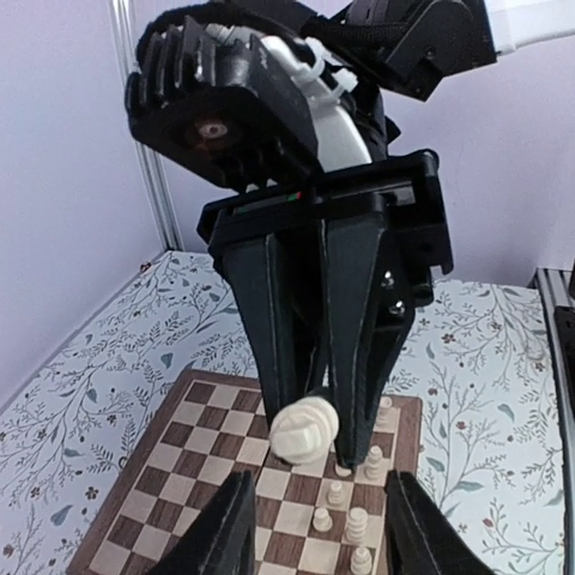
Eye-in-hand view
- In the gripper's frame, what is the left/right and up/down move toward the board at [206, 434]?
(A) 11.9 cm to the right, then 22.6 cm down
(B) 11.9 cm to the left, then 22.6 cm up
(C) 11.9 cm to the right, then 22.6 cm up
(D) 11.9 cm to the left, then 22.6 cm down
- (D)
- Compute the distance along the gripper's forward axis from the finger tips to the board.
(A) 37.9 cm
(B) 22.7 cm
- (B)
